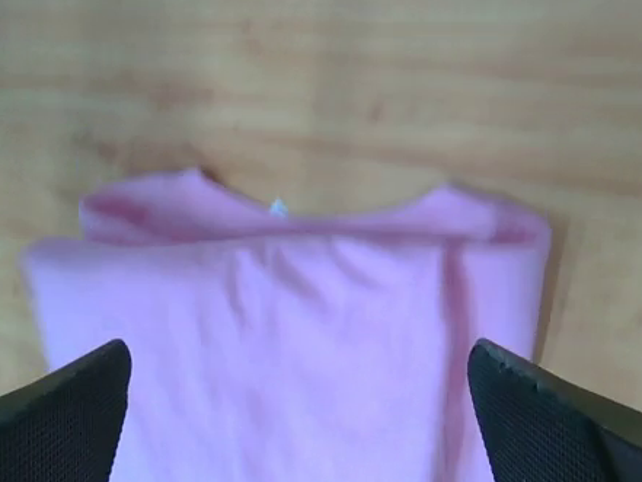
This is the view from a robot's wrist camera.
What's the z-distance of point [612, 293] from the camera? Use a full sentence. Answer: In this image, the depth of point [612, 293] is roughly 0.239 meters.
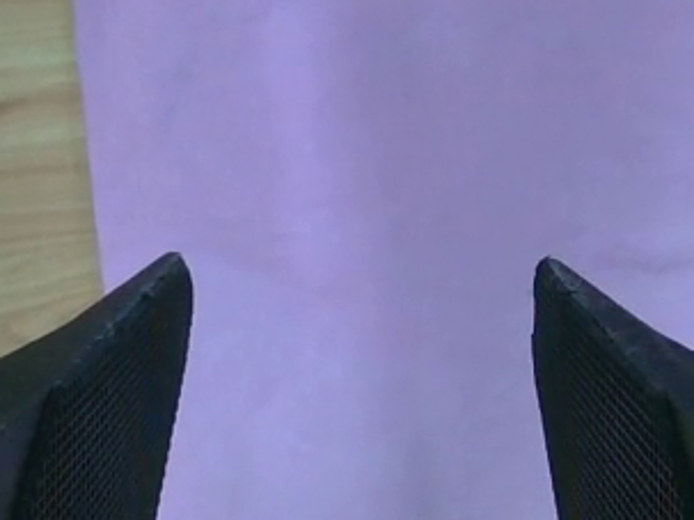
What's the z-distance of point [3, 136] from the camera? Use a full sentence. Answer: In this image, the depth of point [3, 136] is roughly 0.326 meters.
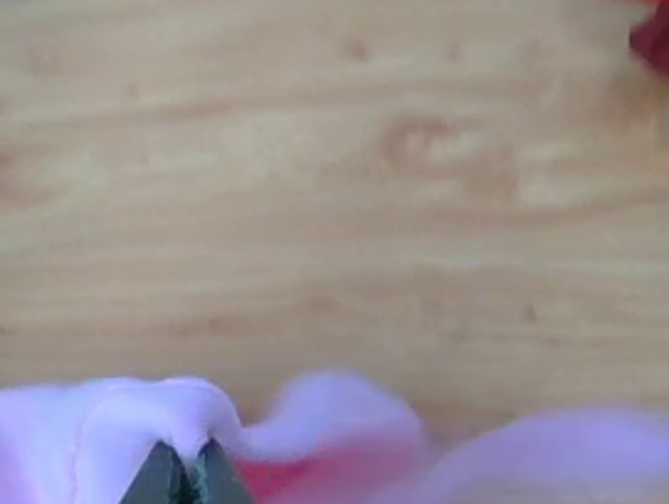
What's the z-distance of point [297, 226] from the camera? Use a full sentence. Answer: In this image, the depth of point [297, 226] is roughly 0.568 meters.
